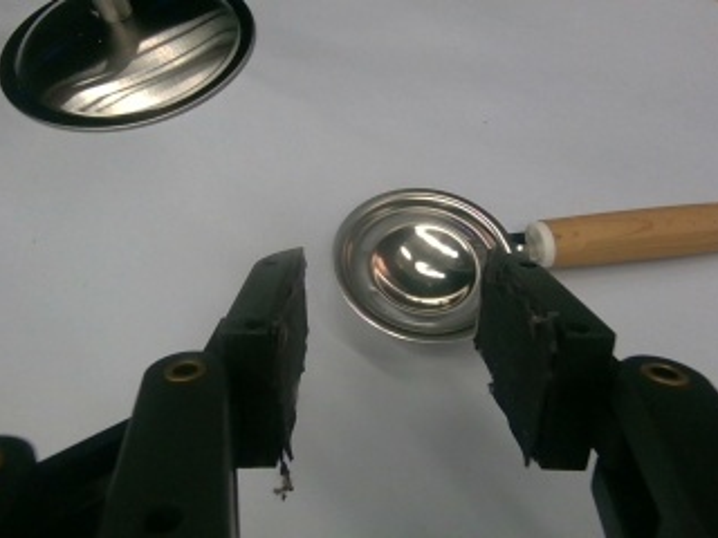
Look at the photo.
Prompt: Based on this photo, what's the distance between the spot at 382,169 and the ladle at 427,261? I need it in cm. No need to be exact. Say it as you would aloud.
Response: Six centimetres

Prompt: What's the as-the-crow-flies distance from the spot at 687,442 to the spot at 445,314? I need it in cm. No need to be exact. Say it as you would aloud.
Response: Thirteen centimetres

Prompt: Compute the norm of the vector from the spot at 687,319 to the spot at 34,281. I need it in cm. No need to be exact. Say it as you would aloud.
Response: Twenty-seven centimetres

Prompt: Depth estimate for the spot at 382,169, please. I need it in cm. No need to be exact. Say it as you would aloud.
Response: Twenty-three centimetres

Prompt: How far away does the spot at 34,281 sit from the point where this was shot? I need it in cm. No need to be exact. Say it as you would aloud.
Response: Twenty centimetres

